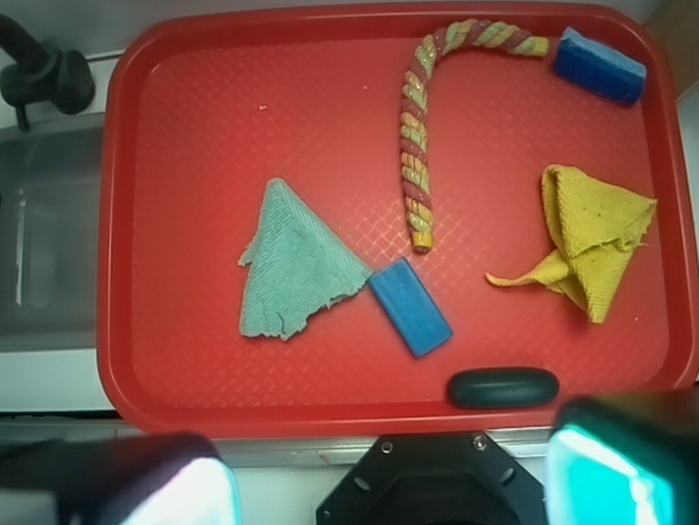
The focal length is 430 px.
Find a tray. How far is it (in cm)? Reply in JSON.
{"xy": [184, 186], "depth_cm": 29.5}
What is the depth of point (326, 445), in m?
0.285
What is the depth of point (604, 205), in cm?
27.3
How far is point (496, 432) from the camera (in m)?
0.280
